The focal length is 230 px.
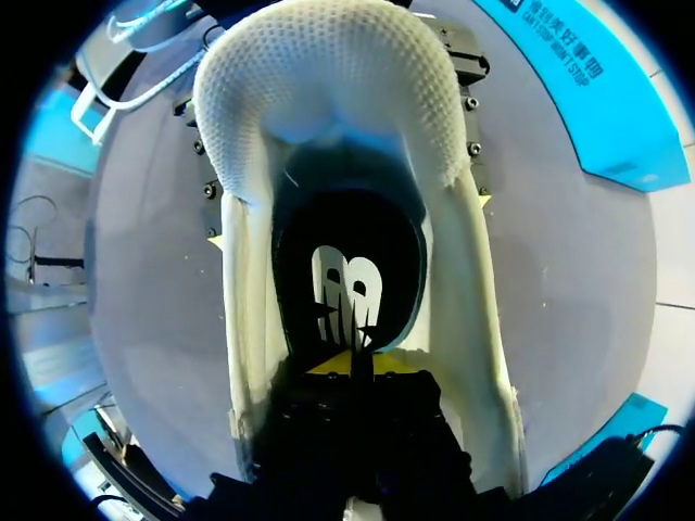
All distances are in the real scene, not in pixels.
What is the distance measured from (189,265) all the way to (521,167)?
0.865 feet

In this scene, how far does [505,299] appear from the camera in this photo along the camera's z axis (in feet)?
0.446

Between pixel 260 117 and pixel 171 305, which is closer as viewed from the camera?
pixel 260 117

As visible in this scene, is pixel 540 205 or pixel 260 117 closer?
pixel 260 117

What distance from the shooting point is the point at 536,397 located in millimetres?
138

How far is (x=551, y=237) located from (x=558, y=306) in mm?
58

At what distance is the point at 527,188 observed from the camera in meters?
0.135

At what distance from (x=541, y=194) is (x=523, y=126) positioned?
0.214 ft

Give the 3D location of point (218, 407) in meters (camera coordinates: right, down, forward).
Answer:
(-0.121, 0.118, 0.136)

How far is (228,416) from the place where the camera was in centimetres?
13.6

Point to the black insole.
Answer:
[348,282]

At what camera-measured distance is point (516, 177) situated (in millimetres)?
135

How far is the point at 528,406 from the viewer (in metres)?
0.138

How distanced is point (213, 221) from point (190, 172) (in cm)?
11.4

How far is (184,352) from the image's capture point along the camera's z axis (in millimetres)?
135

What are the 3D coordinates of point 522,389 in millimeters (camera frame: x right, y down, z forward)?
(134, 103, 137)

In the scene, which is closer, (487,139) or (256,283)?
(256,283)

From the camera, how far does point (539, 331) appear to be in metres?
0.137
